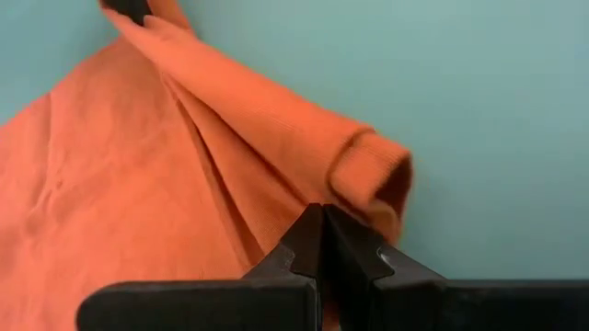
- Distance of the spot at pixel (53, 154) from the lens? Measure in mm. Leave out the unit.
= 191
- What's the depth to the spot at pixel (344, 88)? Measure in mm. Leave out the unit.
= 118
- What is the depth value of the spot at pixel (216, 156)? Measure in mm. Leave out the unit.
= 145
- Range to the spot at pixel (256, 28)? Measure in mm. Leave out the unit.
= 148
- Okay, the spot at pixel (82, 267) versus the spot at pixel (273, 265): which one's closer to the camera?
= spot at pixel (273, 265)
